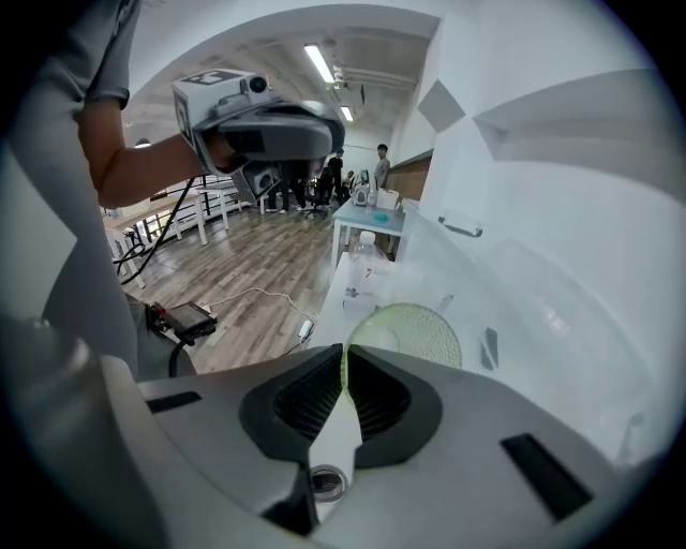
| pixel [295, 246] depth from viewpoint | 242 centimetres. |
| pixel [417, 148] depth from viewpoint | 139 centimetres. |
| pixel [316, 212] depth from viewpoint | 393 centimetres. |
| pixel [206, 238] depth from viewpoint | 229 centimetres. |
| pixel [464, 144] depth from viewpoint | 50 centimetres. |
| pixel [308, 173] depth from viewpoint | 14 centimetres. |
